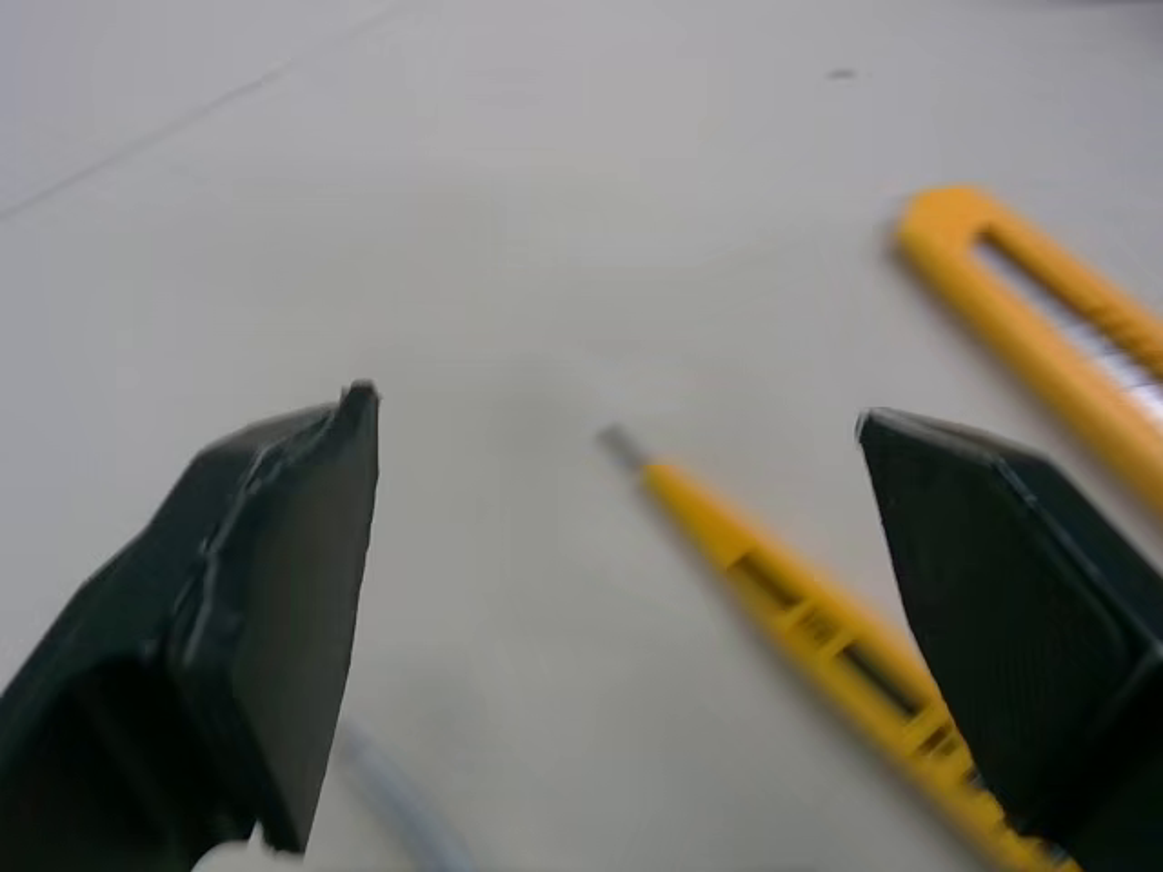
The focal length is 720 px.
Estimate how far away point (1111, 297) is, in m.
0.140
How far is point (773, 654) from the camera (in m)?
0.127
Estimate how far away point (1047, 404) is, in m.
0.140
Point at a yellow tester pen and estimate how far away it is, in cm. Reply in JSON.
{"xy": [1073, 335], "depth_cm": 14.3}
